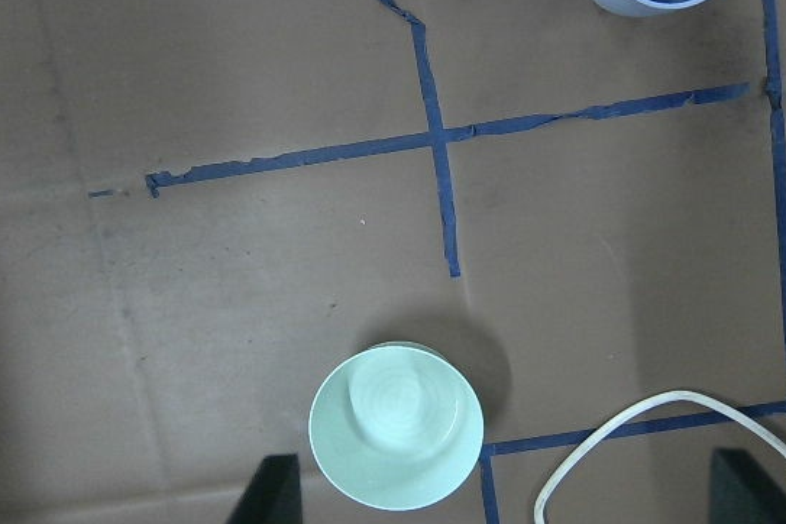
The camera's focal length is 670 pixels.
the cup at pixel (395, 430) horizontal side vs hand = left
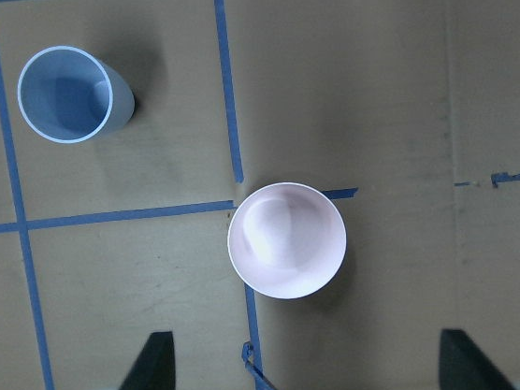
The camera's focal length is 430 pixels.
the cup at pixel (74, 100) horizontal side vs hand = left
